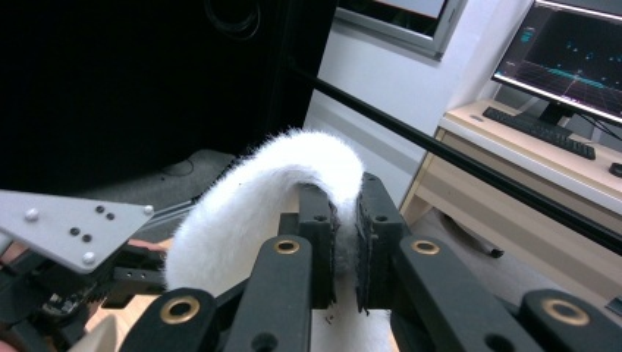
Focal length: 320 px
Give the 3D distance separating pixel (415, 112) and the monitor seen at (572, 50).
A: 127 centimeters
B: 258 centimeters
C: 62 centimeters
C
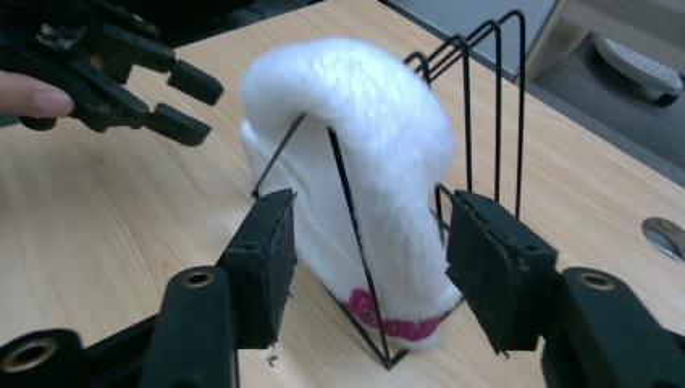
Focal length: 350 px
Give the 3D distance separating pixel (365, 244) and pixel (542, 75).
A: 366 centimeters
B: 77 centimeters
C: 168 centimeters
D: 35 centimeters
C
